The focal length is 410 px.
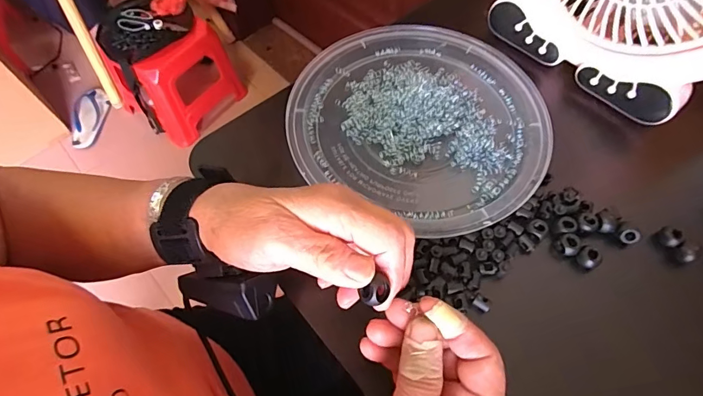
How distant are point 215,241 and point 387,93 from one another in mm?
238

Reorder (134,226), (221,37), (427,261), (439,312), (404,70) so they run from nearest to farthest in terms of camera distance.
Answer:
(439,312)
(134,226)
(427,261)
(404,70)
(221,37)

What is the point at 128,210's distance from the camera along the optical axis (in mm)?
254

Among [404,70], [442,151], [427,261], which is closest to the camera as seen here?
[427,261]

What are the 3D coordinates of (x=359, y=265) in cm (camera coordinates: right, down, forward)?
(0.4, 3.5, 21.3)

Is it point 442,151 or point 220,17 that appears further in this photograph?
point 220,17

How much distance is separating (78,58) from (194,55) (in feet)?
2.066

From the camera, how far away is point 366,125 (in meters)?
0.382

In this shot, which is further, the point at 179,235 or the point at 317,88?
the point at 317,88

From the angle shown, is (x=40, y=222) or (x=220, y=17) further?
(x=220, y=17)

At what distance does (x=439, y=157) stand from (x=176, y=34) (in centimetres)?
105.4

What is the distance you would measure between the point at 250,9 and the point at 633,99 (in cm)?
148.1

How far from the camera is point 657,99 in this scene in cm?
36.9

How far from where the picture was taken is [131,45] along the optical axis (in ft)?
3.670

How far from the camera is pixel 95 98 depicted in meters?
1.379

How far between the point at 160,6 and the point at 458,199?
1.134 meters

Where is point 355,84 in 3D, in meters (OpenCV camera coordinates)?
(0.004, -0.112, 0.405)

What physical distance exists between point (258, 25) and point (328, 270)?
1564mm

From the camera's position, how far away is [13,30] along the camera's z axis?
1.509 meters

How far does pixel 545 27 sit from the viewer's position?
412 mm

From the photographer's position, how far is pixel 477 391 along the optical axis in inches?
8.22

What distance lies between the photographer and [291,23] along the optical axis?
1.520 m

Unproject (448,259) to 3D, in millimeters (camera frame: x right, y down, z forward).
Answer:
(76, 48, 321)
